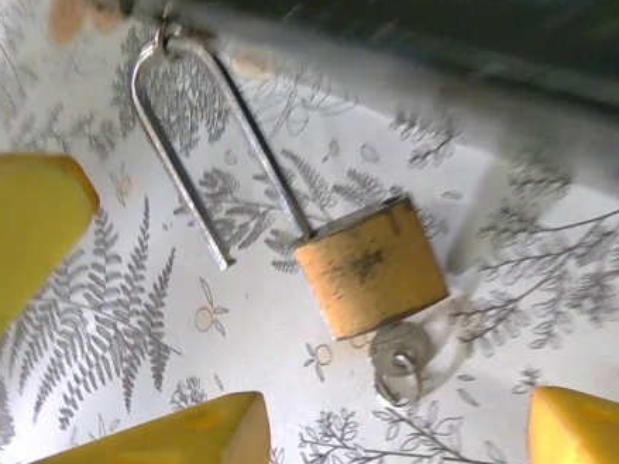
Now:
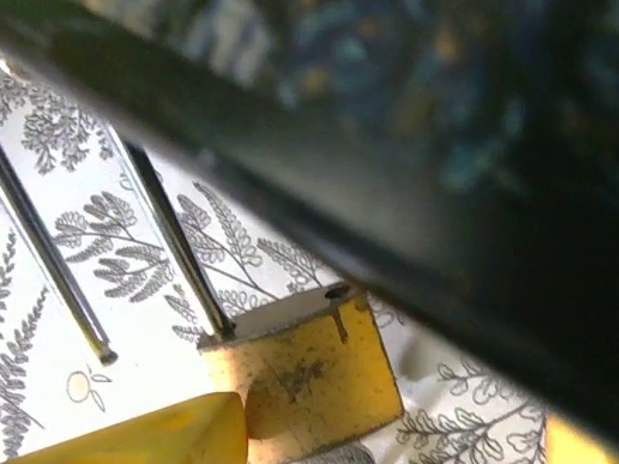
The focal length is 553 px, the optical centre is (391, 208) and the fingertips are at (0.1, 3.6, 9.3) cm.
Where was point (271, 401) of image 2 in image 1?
[347, 283]
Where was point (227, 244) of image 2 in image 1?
[309, 193]
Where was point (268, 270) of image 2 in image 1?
[341, 207]
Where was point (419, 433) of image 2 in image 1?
[464, 314]
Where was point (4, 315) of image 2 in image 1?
[145, 274]
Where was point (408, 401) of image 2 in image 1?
[454, 290]
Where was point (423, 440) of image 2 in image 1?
[467, 319]
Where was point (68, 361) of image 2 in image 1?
[195, 302]
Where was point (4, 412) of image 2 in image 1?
[150, 347]
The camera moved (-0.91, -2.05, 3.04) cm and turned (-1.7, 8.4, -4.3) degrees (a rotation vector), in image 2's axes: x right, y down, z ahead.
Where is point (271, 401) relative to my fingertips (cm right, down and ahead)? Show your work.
In image 1: (347, 283)
Lens distortion: small
Corrected for the turn = (347, 283) rotated by (1.7, -8.4, 4.3) degrees = (259, 261)
Parallax in y = 261 - 401 = -140 px
Pixels from centre = 261 - 208 = 53 px
Depth = (focal length * move down - pixels from centre * move ahead) / parallax = (553 * (-2.05) - 53 * 3.04) / (-140) = (-1133.65 - 161.12) / (-140) = -1294.77 / (-140) = 9.2 cm
Right of the camera = (x - centre x) * depth / focal length = (271 - 391) * 9.2 / 553 = -2.0 cm
Down from the camera = (y - centre y) * depth / focal length = (401 - 208) * 9.2 / 553 = 3.2 cm
From the fingertips = (right, down, depth) - fingertips = (-2.0, 3.2, 9.2) - (0.1, 3.6, 9.3) = (-2.1, -0.4, -0.1) cm
Between the fingers? maybe
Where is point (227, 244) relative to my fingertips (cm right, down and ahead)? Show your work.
In image 1: (309, 193)
Lens distortion: small
Corrected for the turn = (309, 193) rotated by (1.7, -8.4, 4.3) degrees = (226, 166)
Parallax in y = 166 - 244 = -78 px
Pixels from centre = 166 - 208 = -42 px
Depth = (focal length * move down - pixels from centre * move ahead) / parallax = (553 * (-2.05) - (-42) * 3.04) / (-78) = (-1133.65 - (-127.68)) / (-78) = -1005.97 / (-78) = 12.9 cm
Right of the camera = (x - centre x) * depth / focal length = (227 - 391) * 12.9 / 553 = -3.8 cm
Down from the camera = (y - centre y) * depth / focal length = (244 - 208) * 12.9 / 553 = 0.8 cm
From the fingertips = (right, down, depth) - fingertips = (-3.8, 0.8, 12.9) - (0.1, 3.6, 9.3) = (-3.9, -2.8, 3.6) cm
Between the fingers? no
